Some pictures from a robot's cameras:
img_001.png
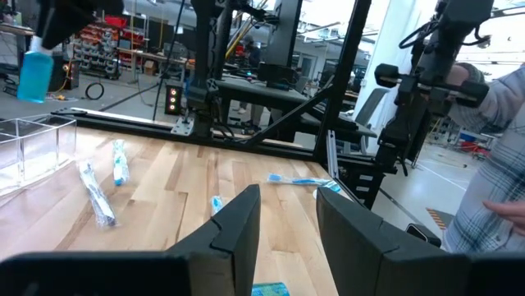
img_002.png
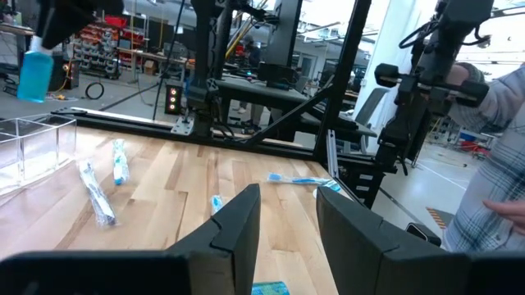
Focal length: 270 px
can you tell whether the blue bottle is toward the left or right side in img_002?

Left.

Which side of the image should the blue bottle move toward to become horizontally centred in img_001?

Right.

